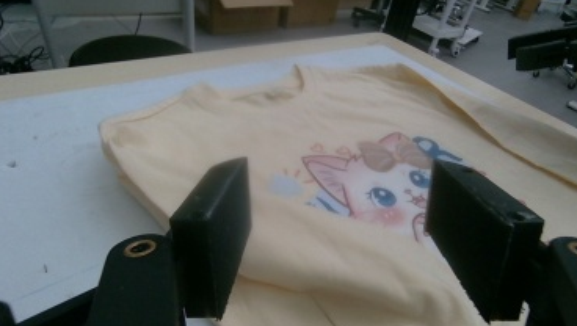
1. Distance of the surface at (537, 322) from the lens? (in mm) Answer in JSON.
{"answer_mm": 64}
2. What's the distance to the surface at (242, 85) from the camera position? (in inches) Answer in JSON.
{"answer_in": 15.2}
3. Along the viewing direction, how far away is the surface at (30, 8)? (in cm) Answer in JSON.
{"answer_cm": 208.4}
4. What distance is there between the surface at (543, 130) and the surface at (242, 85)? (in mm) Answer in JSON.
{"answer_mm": 348}
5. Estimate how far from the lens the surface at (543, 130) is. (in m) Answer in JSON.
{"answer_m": 0.375}
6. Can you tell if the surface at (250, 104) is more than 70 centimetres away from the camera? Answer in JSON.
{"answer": false}
